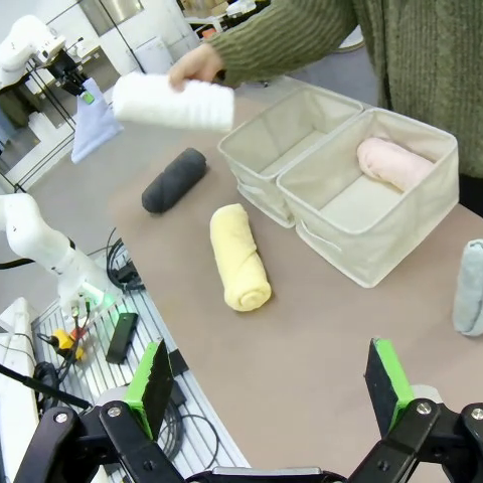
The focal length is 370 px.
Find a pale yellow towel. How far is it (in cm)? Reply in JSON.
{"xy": [248, 291], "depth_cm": 62.6}
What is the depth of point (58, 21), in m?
2.881
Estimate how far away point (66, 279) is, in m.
0.982
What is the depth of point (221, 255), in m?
0.696
